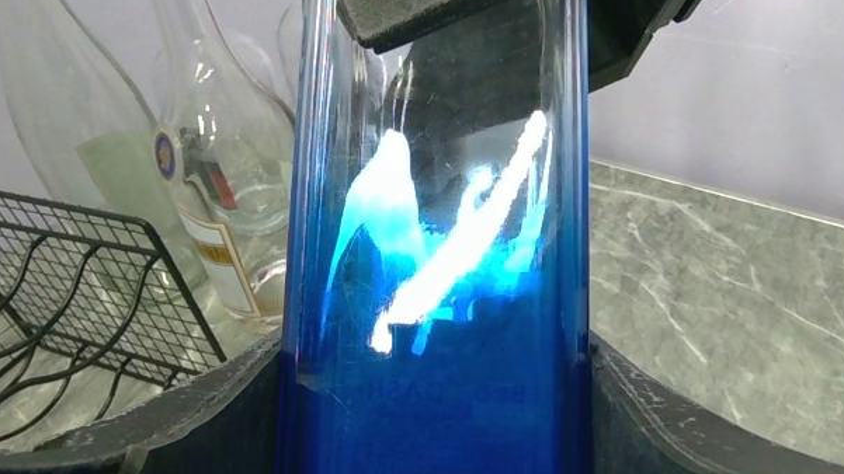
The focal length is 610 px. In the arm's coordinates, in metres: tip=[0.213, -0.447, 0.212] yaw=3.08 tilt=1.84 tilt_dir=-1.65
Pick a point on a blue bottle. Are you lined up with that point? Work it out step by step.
Blue bottle: at (434, 456)
Going straight down, the gripper lands at: (444, 335)
Gap right in the picture ≈ 0.002 m
Gap up in the picture ≈ -0.041 m
Picture right, in the arm's axes = (cos(yaw), sin(yaw)) = (cos(3.08), sin(3.08)) = (-0.998, 0.062)
Picture up, in the arm's axes = (-sin(yaw), cos(yaw)) = (-0.062, -0.998)
Move = gap right * picture right + gap up * picture up = 0.002 * (-0.998, 0.062) + (-0.041) * (-0.062, -0.998) = (0.001, 0.041) m
New position = tip + move = (0.213, -0.447) + (0.001, 0.041) = (0.214, -0.406) m
Length of the move = sqrt(0.001^2 + 0.041^2) = 0.041 m
Lined up (within 0.02 m)? 0.041 >= 0.02, so no
